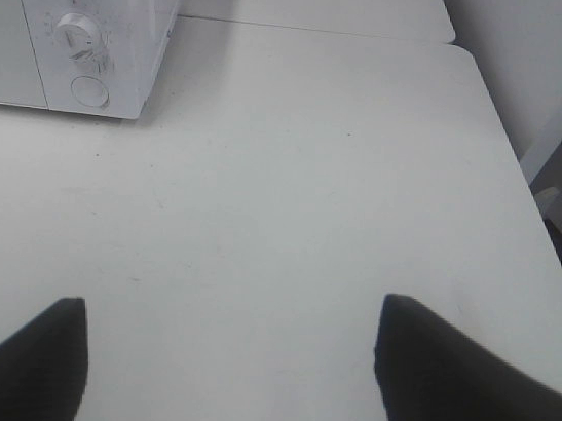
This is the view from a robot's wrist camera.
The lateral and vertical move bringing the gripper in line with the microwave at pixel (39, 35) is 16.5cm left and 4.5cm up.
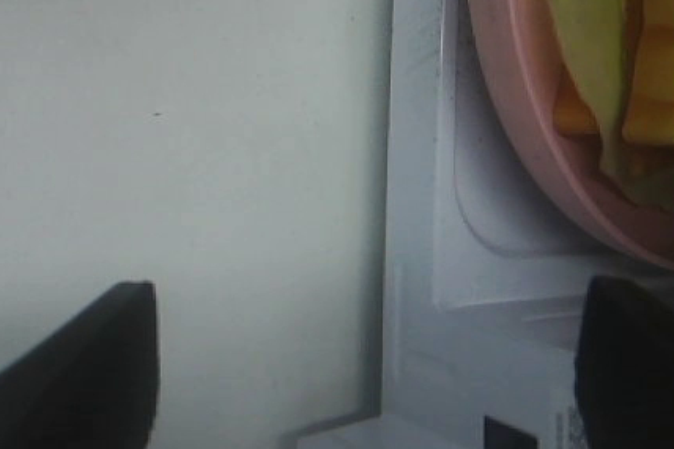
The lateral and vertical move bringing the gripper in line with the plate at pixel (499, 21) is 4.0cm right and 2.1cm up.
